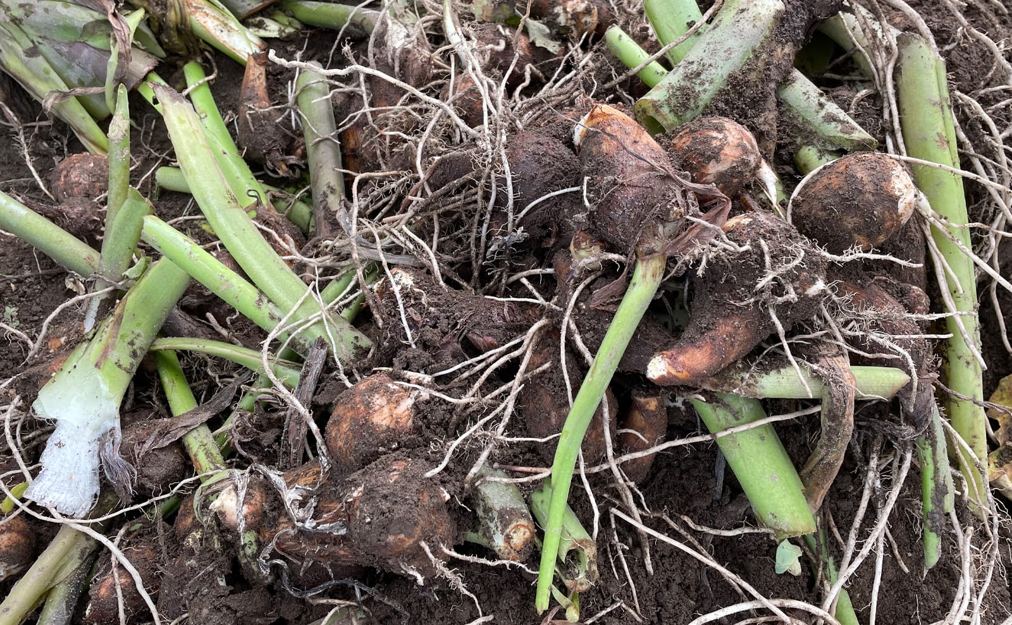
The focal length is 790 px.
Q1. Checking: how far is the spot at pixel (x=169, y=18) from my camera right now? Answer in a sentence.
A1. The scene depth at the spot at pixel (x=169, y=18) is 53.5 centimetres.

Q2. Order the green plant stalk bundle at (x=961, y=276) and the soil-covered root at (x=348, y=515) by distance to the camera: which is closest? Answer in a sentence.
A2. The green plant stalk bundle at (x=961, y=276) and the soil-covered root at (x=348, y=515) differ in depth, and the closer of them is the soil-covered root.

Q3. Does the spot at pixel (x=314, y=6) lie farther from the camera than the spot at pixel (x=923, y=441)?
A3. Yes

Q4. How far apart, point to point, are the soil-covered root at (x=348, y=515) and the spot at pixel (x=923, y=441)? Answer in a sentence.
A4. The soil-covered root at (x=348, y=515) and the spot at pixel (x=923, y=441) are 29.4 centimetres apart.

